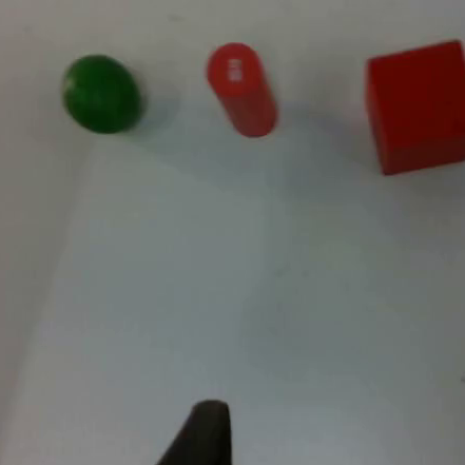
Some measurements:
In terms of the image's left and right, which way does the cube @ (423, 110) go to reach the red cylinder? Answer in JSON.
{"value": "left"}
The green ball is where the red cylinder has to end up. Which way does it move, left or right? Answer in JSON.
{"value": "left"}
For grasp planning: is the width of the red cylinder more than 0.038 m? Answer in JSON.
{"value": false}
